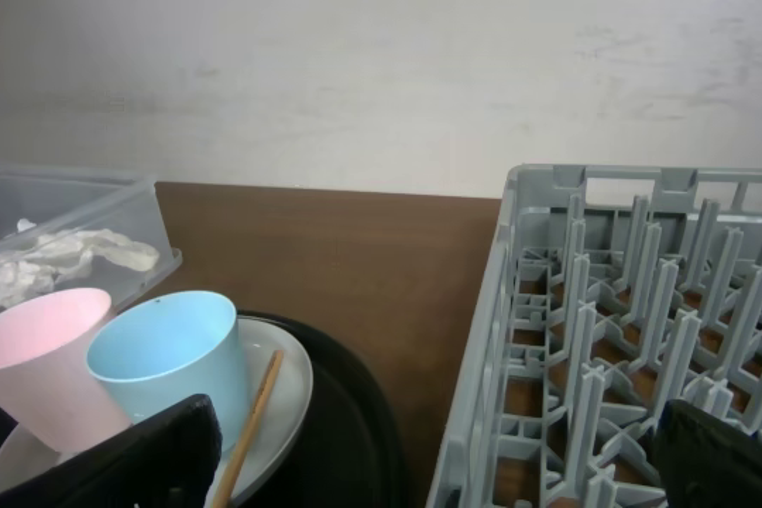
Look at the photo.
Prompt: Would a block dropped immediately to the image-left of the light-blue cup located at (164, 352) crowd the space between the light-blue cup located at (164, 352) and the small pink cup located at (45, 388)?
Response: Yes.

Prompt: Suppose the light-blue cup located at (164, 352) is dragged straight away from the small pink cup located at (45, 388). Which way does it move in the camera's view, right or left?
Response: Right.

